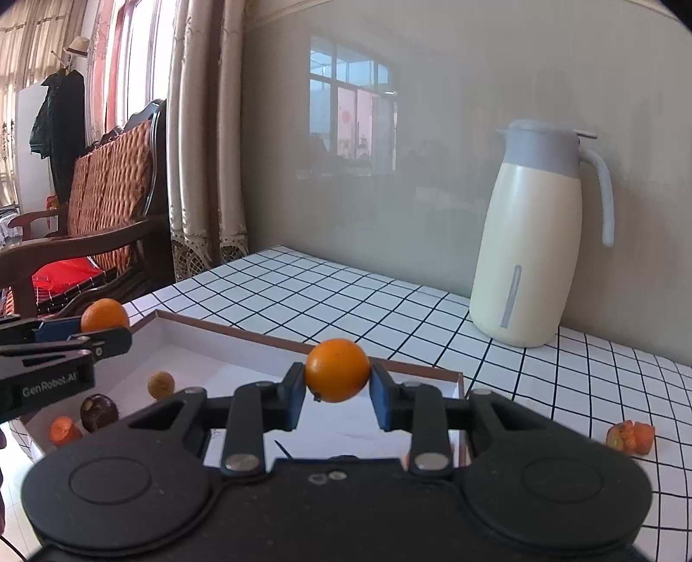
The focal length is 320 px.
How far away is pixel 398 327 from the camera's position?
41.1 cm

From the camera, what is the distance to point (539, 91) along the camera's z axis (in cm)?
32.6

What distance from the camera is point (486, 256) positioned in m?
0.369

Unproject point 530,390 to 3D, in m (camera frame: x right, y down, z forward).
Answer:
(0.204, 0.102, 0.294)

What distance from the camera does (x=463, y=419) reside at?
0.086 metres

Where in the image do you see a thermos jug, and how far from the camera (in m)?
[532, 242], 0.313 m

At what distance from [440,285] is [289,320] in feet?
0.861

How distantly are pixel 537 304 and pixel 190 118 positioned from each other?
2.348 ft

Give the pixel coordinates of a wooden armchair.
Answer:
(100,225)

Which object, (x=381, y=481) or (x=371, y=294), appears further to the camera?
(x=371, y=294)

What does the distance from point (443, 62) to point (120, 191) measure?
973 millimetres

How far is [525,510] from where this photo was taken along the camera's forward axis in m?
0.039

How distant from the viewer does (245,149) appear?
0.695 meters

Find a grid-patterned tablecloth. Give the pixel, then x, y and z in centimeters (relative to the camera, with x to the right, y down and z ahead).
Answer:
[346,298], at (1.0, 0.4, 48.3)

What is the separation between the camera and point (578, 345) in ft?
1.188

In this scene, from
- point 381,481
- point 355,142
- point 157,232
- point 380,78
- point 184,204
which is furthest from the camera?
point 157,232

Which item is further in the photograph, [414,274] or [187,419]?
[414,274]

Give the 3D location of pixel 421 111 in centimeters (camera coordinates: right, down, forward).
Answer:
(13.0, -29.5, 44.3)

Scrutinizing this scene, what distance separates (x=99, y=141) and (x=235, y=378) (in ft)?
6.246

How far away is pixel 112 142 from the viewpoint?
3.165 ft
